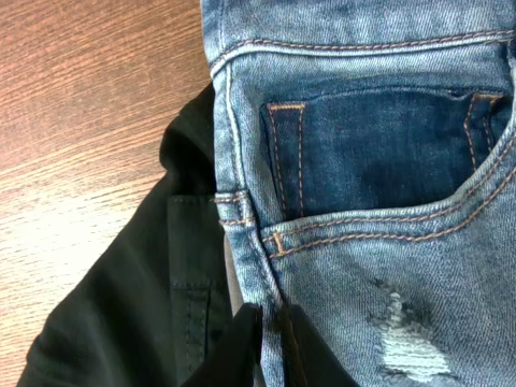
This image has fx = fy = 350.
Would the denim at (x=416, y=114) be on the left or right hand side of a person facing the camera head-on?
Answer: left
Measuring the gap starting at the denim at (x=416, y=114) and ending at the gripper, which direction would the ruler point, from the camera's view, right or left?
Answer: left
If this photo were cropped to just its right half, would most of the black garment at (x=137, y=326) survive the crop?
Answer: no
